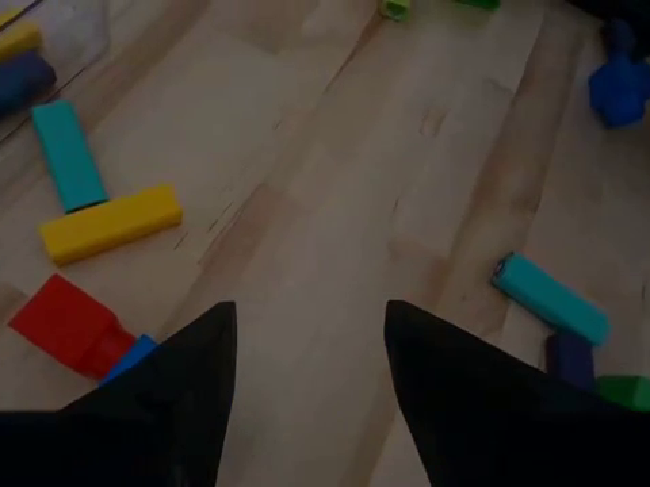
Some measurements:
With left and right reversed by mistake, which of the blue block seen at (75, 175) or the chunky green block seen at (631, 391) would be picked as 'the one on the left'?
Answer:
the chunky green block
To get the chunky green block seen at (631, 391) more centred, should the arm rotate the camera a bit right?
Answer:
yes
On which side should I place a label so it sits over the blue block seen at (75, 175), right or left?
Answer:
left
